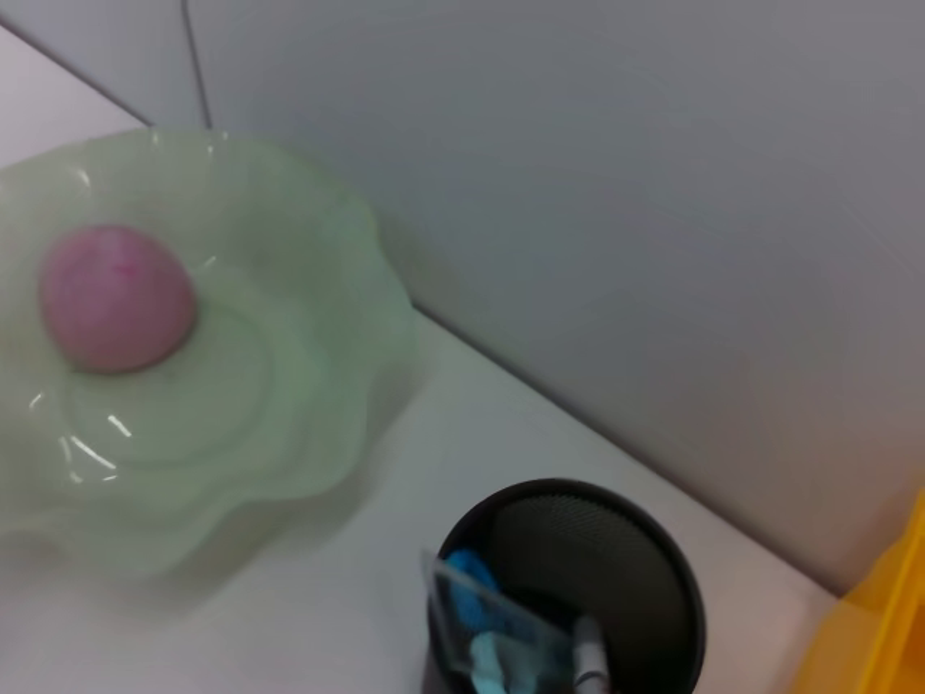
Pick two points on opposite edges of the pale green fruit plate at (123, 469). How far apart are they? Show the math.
True size ≈ 19.0 cm
Opposite edges: (205, 133), (205, 537)
Size in the image = 537 - 133 = 404 px
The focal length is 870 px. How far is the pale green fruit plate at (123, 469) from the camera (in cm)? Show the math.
Distance = focal length · true size / size in the image = 870 · 19.0 / 404 = 40.9 cm
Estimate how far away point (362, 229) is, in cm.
39.2
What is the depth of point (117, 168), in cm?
41.8
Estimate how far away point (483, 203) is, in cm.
35.6
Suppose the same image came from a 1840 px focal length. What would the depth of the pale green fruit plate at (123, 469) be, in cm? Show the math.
Distance = focal length · true size / size in the image = 1840 · 19.0 / 404 = 86.5 cm
